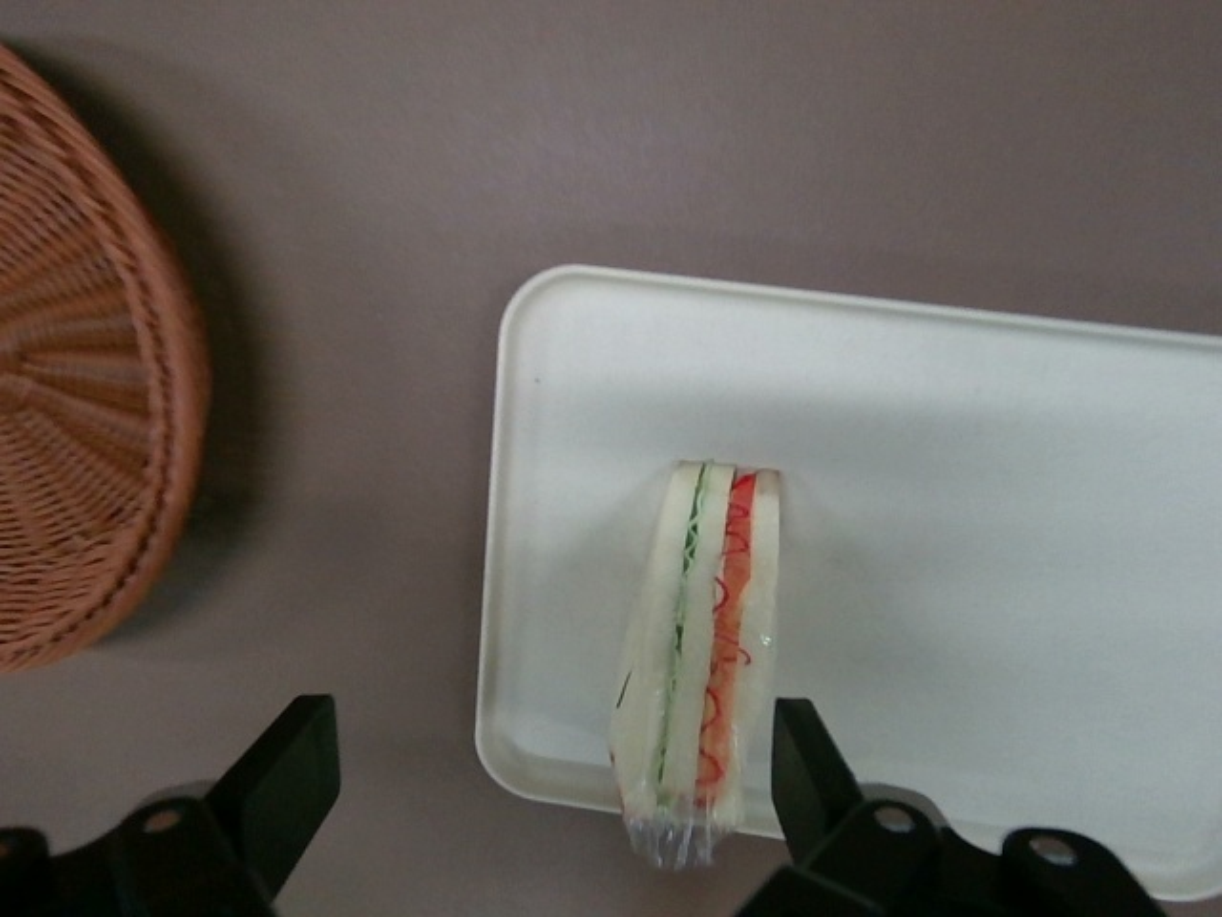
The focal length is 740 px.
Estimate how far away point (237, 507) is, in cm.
36.6
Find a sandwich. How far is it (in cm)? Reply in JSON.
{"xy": [703, 631], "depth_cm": 29.4}
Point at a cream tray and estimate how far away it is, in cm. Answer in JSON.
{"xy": [993, 459], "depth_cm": 32.2}
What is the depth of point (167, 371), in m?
0.29
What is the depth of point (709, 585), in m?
0.30
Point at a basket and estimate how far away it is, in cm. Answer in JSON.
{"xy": [79, 499], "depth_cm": 35.7}
